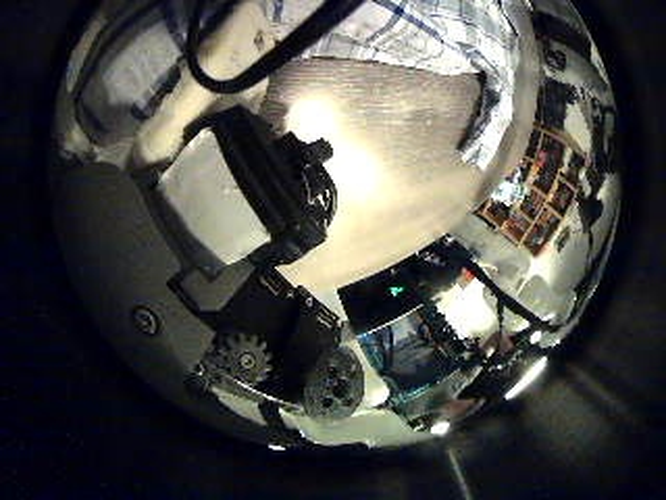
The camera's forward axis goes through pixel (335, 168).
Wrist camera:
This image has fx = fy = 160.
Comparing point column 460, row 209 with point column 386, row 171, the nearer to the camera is point column 386, row 171.
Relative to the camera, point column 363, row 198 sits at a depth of 12.9 centimetres.
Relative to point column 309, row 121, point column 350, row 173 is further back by 2.5 centimetres.
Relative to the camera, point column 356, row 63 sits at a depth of 8.1 centimetres.
